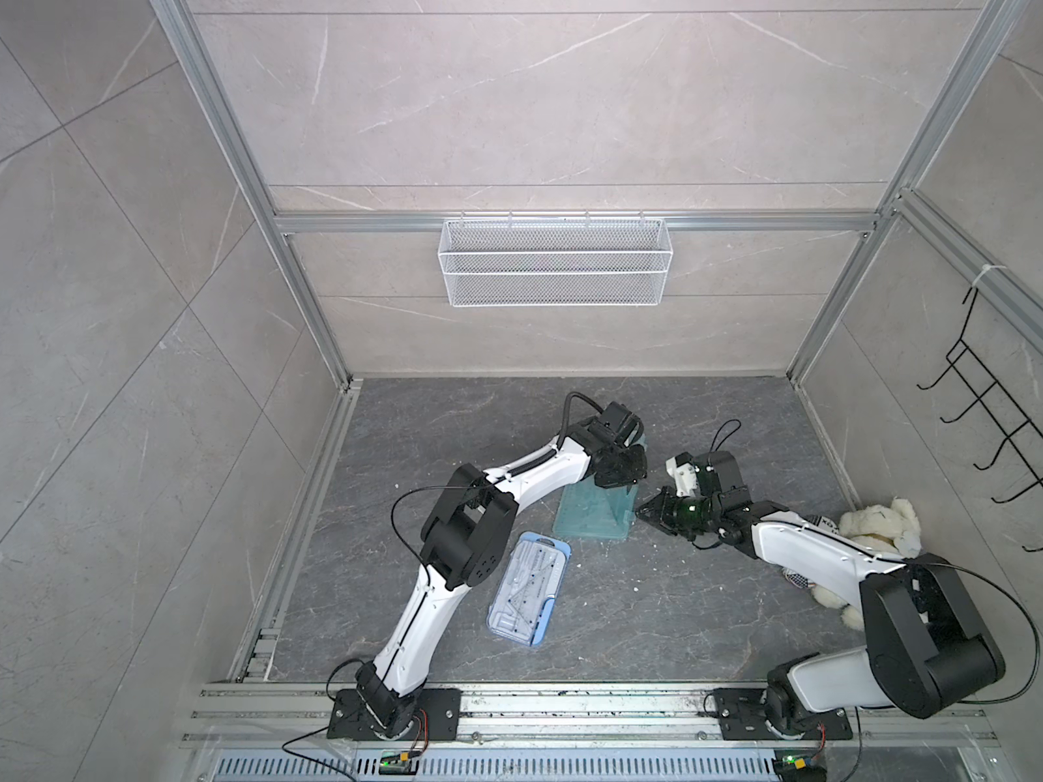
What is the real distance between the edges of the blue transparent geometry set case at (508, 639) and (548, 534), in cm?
20.2
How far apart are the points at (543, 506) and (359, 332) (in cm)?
62.5
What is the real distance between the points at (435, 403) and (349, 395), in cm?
24.2
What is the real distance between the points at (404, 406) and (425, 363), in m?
0.14
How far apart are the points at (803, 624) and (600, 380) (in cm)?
67.9
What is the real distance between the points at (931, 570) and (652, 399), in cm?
76.1
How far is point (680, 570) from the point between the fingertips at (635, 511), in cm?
14.4
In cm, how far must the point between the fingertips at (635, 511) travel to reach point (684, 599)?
17.8
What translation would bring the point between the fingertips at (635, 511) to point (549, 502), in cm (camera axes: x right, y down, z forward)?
-16.1, 0.1, 10.1
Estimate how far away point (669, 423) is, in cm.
113.1
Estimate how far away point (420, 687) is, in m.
0.66
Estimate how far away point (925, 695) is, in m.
0.42
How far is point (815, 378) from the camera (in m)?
1.24
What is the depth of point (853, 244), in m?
0.99
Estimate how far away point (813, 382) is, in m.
1.25
